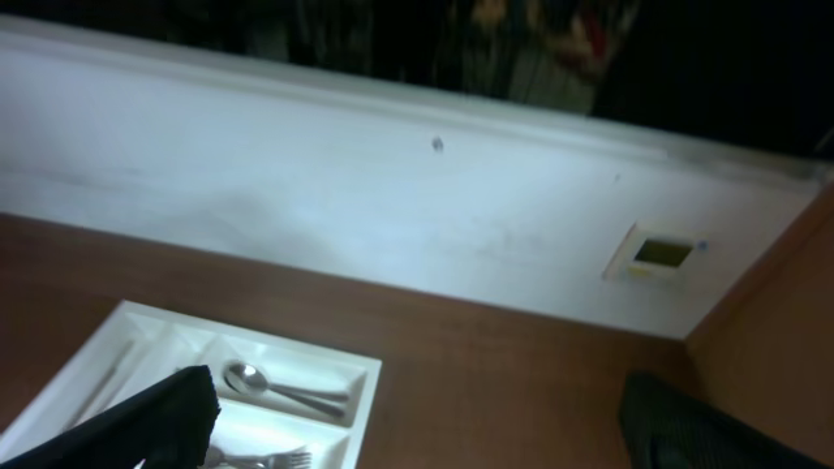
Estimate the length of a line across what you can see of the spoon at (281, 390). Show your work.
True size ~ 19.2 cm
Edges: (223, 372), (340, 408)
Size in pixels = sqrt((340 - 223)**2 + (408 - 372)**2) = 122 px
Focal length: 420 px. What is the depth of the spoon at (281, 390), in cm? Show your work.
Depth = focal length * true size / size in pixels = 420 * 19.2 / 122 = 66.1 cm
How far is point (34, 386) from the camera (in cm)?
61.3
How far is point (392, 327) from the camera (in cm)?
78.3
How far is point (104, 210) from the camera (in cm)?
80.8
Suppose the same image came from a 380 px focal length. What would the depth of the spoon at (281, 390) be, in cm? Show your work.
Depth = focal length * true size / size in pixels = 380 * 19.2 / 122 = 59.8 cm
